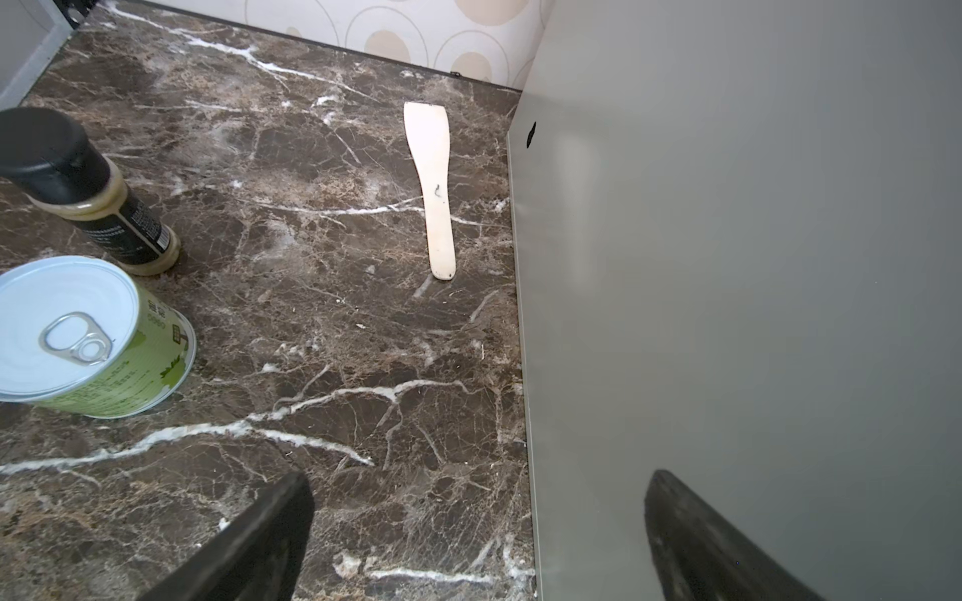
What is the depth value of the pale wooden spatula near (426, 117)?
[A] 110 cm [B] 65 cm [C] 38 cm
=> C
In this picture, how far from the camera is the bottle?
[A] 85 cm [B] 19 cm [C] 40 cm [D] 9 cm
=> B
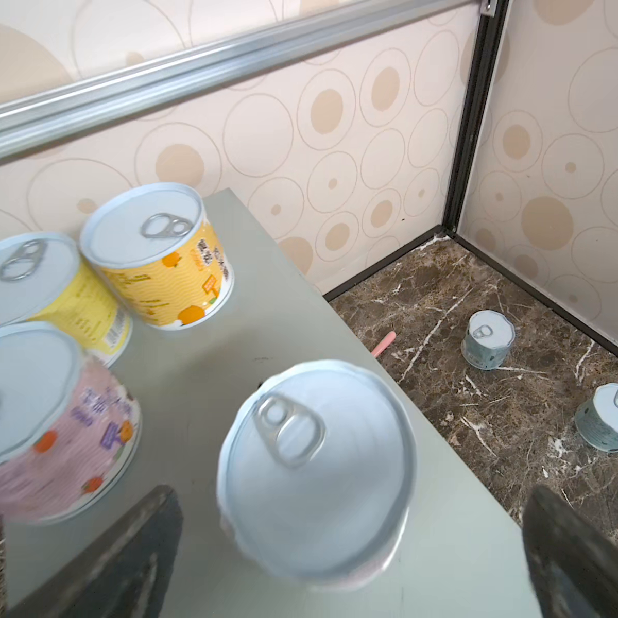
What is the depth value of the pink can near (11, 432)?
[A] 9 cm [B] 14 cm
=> B
